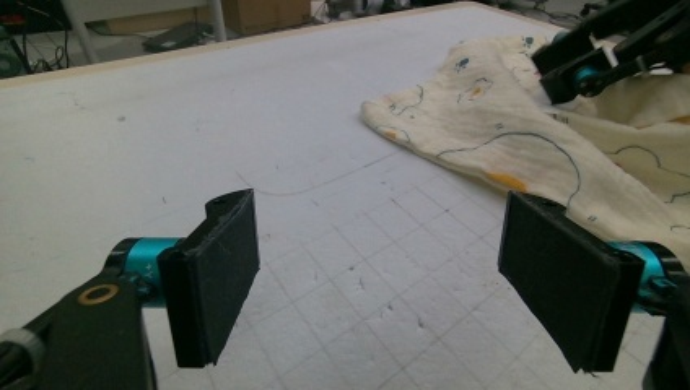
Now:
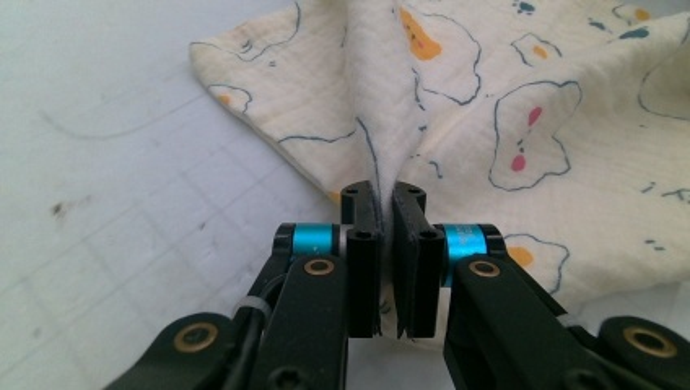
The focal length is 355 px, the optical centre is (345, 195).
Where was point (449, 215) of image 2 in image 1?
hidden
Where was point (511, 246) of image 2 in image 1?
hidden
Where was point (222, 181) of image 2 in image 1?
[365, 237]
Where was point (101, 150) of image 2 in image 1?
[277, 203]
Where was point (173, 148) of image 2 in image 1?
[328, 209]
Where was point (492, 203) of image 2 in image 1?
hidden
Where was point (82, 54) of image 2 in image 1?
[263, 137]
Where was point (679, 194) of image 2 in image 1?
out of view
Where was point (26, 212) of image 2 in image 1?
hidden
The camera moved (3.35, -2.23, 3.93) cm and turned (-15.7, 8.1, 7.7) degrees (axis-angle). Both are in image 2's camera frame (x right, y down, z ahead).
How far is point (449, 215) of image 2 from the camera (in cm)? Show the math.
Match in image 1: hidden, so can't triangulate
Estimated depth ≈ 13.0 cm
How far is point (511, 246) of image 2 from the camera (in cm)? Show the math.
Match in image 1: hidden, so can't triangulate
Estimated depth ≈ 12.0 cm
